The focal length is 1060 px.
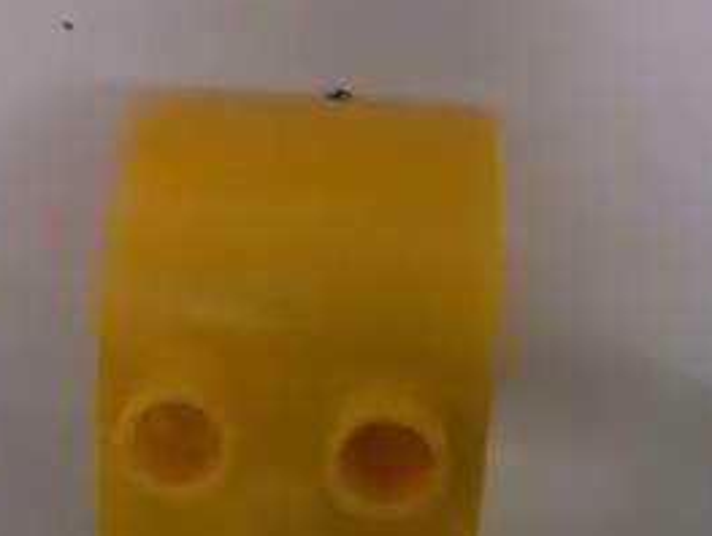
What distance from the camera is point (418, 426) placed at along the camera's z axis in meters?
0.082

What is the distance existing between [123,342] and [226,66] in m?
0.030

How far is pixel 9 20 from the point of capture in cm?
9.7

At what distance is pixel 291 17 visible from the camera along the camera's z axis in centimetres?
9.7

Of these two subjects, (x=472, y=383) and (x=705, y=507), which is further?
(x=705, y=507)

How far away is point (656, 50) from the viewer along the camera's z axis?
0.317ft

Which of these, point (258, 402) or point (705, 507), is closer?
point (258, 402)

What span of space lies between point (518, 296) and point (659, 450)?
2.1cm

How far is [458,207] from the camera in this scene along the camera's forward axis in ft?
0.277

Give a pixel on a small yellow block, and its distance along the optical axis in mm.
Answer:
[299,364], 82 mm

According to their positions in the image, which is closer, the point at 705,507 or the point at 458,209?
the point at 458,209

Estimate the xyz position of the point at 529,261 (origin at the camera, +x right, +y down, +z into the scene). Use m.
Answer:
(0.016, -0.001, 0.103)

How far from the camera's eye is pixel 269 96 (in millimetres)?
99

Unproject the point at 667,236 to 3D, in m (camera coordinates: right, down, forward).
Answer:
(0.029, -0.003, 0.102)

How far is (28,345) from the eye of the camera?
10.7 centimetres

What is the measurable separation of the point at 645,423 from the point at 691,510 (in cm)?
1.0

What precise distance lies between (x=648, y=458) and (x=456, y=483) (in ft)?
0.104

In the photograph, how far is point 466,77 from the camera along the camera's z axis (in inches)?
3.85
